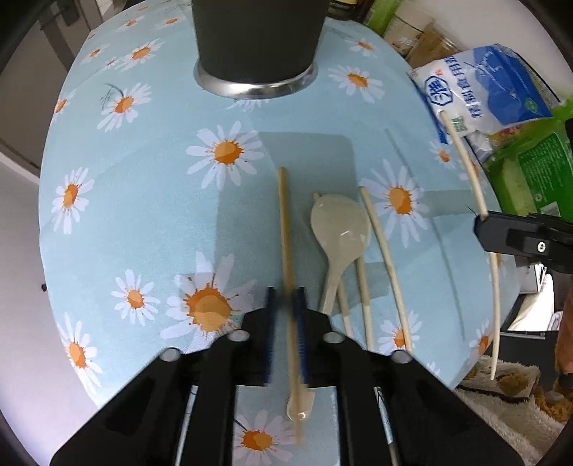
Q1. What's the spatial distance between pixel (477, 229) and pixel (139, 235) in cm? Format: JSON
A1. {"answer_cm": 20.5}

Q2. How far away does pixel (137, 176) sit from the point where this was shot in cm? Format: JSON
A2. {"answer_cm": 13.0}

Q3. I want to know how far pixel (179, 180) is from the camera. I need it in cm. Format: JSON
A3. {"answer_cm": 13.4}

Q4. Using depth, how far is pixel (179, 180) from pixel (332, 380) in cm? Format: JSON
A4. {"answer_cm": 14.3}

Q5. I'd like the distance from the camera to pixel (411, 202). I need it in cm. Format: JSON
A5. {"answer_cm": 15.5}

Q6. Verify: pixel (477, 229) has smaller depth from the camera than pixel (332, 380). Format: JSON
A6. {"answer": false}

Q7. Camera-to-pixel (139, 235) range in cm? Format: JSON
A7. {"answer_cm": 12.4}

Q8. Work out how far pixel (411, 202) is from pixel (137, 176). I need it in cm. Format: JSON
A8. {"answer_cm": 21.1}

